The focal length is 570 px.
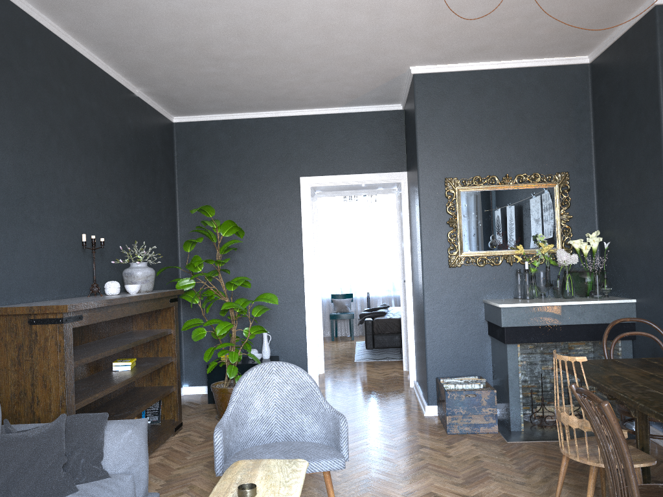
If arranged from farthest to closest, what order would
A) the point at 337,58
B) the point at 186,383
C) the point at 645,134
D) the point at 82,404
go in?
the point at 186,383 > the point at 337,58 > the point at 645,134 > the point at 82,404

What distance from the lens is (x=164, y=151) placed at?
5915mm

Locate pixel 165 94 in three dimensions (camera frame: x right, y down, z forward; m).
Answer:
(-1.57, -1.54, 5.43)

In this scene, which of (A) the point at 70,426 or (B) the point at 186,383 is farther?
(B) the point at 186,383

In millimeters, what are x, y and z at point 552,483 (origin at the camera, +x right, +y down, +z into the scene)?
(1282, 1308, 3329)

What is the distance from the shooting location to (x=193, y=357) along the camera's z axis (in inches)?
244

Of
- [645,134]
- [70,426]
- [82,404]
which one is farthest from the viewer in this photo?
[645,134]

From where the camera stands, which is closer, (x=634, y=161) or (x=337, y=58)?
(x=634, y=161)

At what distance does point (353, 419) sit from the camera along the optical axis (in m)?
4.90

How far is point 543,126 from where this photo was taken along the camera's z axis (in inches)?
193

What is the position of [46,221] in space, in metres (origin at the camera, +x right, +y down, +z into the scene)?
(-1.81, -0.23, 3.65)

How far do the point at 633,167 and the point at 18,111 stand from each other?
4146 mm

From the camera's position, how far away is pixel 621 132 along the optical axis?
4.36 metres

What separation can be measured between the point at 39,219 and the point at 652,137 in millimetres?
4059

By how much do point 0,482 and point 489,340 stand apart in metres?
3.79

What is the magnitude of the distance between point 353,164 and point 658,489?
14.7ft

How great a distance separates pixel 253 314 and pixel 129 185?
5.11ft

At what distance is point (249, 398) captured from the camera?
9.72ft

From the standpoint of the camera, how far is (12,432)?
2488 mm

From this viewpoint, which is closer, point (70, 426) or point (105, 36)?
point (70, 426)

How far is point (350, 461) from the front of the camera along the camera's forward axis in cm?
385

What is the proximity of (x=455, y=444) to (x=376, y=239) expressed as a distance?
22.2 ft

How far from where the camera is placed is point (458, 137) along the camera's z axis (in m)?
4.95
